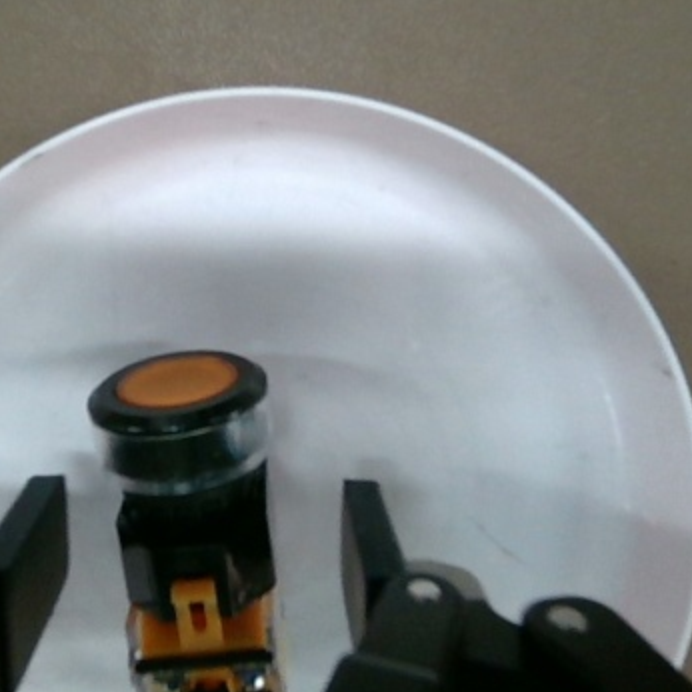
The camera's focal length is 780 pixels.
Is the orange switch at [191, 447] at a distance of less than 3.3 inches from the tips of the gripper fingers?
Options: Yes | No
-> Yes
